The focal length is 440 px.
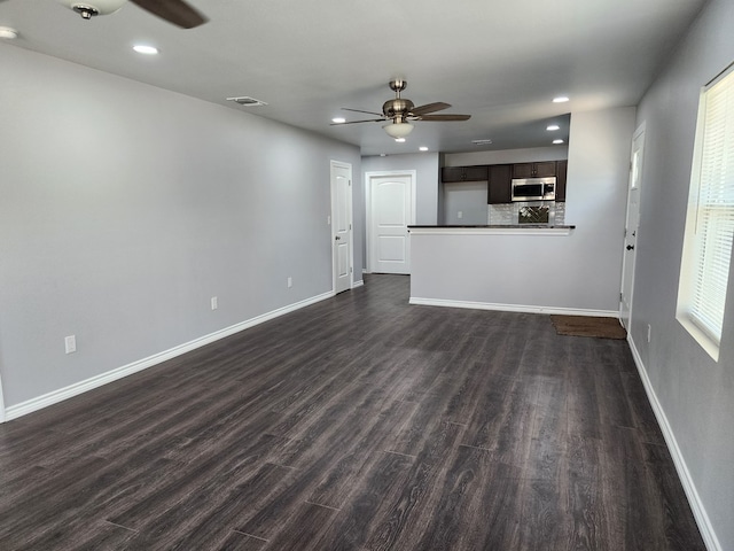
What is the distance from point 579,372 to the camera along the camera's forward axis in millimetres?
3598

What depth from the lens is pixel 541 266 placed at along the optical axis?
5.57 meters

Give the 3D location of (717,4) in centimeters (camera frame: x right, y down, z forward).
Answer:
(172, -133, 216)

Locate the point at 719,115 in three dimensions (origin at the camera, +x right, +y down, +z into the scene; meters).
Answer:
(1.69, -0.77, 2.11)

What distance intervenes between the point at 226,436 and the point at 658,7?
3.47 m

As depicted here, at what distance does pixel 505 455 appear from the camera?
2400 millimetres

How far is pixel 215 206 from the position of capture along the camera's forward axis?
4527 mm

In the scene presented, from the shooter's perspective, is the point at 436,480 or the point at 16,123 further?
the point at 16,123

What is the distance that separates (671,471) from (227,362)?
130 inches

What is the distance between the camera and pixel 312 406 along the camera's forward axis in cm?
301

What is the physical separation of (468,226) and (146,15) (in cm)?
439

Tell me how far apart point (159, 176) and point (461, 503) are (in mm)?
3524

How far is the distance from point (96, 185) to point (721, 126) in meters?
3.97

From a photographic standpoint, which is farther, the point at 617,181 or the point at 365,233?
the point at 365,233

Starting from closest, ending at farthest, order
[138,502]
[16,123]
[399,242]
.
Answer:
[138,502] → [16,123] → [399,242]

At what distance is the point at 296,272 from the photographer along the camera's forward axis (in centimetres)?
601

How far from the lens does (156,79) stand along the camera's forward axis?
143 inches

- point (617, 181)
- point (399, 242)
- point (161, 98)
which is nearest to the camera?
point (161, 98)

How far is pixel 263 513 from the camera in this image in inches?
77.1

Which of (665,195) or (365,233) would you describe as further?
(365,233)

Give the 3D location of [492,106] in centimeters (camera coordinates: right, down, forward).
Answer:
(134, -181, 468)

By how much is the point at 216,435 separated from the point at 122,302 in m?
1.64

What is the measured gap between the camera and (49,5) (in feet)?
7.55
